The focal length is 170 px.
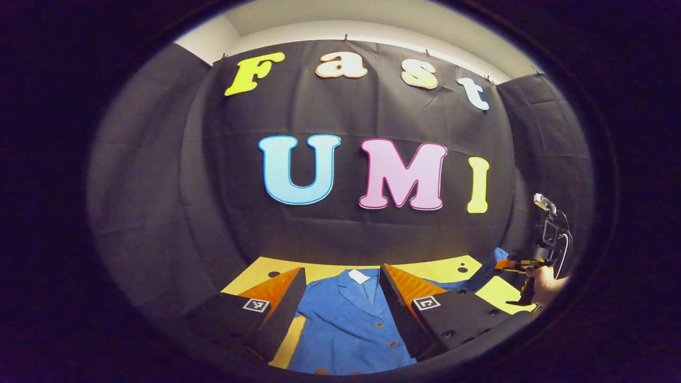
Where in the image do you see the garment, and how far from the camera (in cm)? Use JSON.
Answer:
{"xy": [346, 319], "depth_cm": 37.8}

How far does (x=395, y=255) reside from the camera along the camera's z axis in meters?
0.708

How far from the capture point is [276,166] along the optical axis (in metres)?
0.627

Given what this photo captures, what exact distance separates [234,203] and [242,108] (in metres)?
0.492

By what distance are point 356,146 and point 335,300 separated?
25.05 inches

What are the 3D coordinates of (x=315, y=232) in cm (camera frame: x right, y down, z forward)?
(-9.6, 17.1, 68.0)

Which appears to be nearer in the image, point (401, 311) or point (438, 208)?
point (401, 311)

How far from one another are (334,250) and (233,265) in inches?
22.21

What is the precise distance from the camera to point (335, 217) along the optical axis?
2.197 feet

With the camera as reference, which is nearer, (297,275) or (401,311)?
(401,311)

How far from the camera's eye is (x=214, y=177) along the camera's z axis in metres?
0.635

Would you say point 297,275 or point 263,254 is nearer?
point 297,275

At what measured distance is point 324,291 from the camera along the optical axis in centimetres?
51.3

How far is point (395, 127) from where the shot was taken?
0.593 metres

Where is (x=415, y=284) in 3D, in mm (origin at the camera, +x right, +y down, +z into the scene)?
(55, 74, 99)

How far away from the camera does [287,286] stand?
103 millimetres

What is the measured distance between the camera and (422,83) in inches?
21.85

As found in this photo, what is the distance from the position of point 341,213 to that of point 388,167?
0.271m
